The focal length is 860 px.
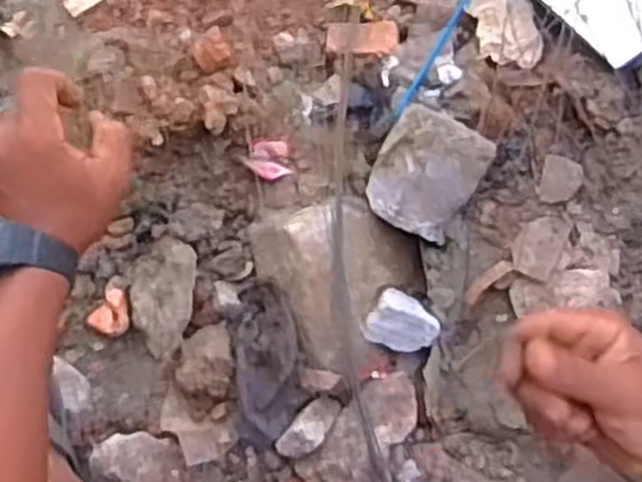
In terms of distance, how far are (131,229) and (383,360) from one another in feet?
1.061

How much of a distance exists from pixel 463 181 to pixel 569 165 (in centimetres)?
13.2

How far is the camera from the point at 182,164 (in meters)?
0.987

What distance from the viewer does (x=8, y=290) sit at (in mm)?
528

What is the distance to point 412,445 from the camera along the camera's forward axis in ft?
3.289

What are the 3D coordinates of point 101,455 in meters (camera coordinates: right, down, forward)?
(-0.240, 0.234, 0.965)

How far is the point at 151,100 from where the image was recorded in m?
0.957

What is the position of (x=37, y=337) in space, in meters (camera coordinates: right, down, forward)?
(-0.164, 0.056, 0.509)

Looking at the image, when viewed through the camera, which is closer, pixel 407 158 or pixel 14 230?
pixel 14 230

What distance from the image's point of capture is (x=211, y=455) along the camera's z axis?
96.7cm

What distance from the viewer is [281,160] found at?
998 mm

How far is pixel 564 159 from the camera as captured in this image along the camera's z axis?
0.966m

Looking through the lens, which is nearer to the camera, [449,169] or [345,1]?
[449,169]

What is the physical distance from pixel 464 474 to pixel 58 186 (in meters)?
0.613

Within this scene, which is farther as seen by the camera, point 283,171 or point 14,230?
point 283,171

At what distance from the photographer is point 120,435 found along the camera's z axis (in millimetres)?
970

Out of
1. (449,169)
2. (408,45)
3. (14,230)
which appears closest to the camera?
(14,230)

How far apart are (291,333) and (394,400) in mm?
146

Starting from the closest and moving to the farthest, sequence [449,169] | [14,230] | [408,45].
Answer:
[14,230] < [449,169] < [408,45]

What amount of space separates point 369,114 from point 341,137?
0.044 m

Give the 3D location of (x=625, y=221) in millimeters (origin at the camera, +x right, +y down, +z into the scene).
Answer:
(334, -21, 919)

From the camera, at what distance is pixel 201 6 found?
1051mm

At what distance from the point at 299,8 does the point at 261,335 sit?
1.329 ft
